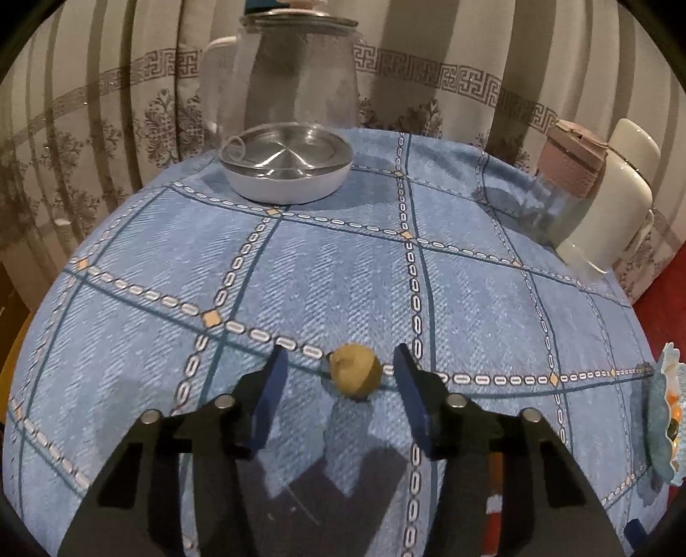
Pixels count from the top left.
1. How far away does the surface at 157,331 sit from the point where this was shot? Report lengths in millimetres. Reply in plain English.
128 millimeters from the camera.
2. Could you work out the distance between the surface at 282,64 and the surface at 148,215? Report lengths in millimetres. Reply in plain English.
Somewhere around 251 millimeters.
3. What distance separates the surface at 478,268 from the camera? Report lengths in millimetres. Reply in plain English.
216 millimeters.
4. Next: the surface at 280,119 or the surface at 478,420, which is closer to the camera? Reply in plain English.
Going with the surface at 478,420.
